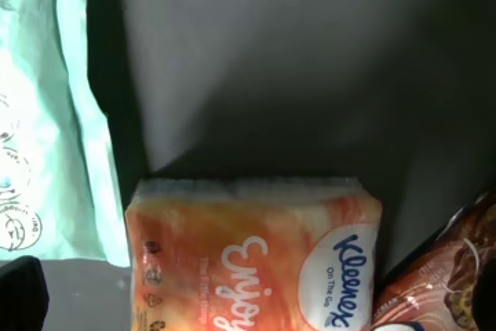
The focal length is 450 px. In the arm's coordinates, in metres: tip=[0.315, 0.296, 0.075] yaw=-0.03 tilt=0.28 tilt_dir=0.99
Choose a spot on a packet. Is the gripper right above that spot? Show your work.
Packet: at (251, 248)
Going straight down, the gripper lands at: (237, 228)
Error right in the image ≈ 0.004 m
Error up in the image ≈ -0.006 m
Image right, in the arm's axes = (cos(yaw), sin(yaw)) = (cos(-0.03), sin(-0.03)) = (1.000, -0.030)
Image up, in the arm's axes = (-sin(yaw), cos(yaw)) = (0.030, 1.000)
Move = error right × image right + error up × image up = 0.004 × (1.000, -0.030) + (-0.006) × (0.030, 1.000) = (0.004, -0.006) m
New position = tip + move = (0.315, 0.296) + (0.004, -0.006) = (0.319, 0.290) m
Distance to move = √(0.004² + (-0.006)²) = 0.007 m
Lined up (within 0.02 m)? 0.007 < 0.02, so yes
